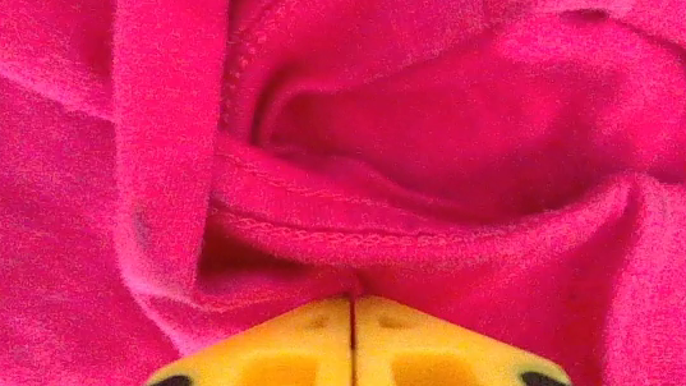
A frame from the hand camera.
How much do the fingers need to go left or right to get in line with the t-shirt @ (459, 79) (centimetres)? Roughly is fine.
2 cm right
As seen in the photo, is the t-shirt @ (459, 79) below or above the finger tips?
above
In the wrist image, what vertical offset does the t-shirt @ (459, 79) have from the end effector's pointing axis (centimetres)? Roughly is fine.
4 cm up
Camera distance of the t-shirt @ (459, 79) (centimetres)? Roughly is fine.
9 cm
